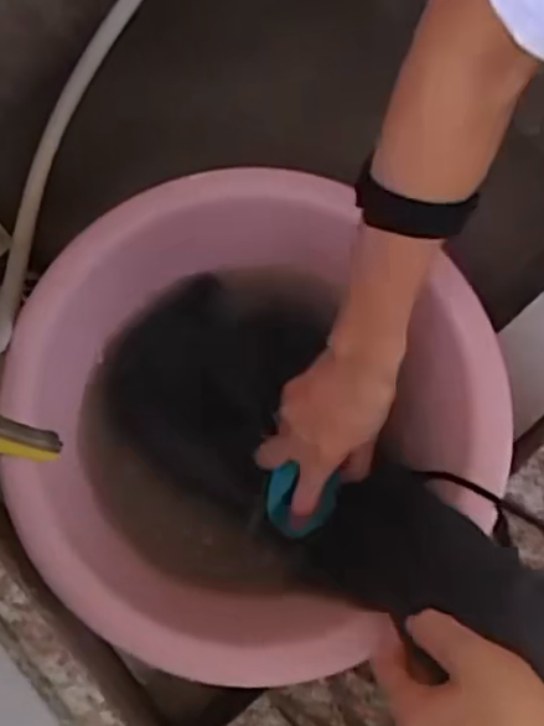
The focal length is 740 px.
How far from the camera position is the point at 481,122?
38.7 centimetres

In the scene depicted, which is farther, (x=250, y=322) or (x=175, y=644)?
(x=250, y=322)

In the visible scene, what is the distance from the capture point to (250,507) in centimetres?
57.7

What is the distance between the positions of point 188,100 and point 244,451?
1.343 feet

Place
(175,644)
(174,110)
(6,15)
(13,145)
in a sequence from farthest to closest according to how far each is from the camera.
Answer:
(174,110)
(13,145)
(6,15)
(175,644)

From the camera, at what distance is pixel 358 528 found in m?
0.57

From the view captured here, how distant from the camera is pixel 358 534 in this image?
22.22 inches

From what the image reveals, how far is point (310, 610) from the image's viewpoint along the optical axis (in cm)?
52.2

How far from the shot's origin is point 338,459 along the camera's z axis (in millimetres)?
537

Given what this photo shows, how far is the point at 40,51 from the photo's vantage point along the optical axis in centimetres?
62.0

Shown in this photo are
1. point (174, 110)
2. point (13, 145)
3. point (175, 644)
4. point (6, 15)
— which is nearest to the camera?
point (175, 644)

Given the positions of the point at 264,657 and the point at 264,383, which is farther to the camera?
the point at 264,383

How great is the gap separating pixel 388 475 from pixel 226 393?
141 millimetres

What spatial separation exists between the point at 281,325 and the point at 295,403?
71mm

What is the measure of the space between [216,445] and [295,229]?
0.18 metres

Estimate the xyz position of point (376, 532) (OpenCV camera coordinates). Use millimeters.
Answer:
(74, 124, 562)

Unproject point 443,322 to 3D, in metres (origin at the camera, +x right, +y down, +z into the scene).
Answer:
(0.124, -0.030, 0.562)

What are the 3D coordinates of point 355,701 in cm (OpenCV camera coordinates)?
(5.3, 22.8, 51.5)

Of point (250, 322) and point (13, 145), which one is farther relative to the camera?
point (13, 145)

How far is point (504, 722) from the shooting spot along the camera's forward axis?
0.36 meters

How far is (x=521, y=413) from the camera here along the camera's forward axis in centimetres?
63.5

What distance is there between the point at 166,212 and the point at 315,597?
0.979 ft

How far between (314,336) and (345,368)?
0.252 feet
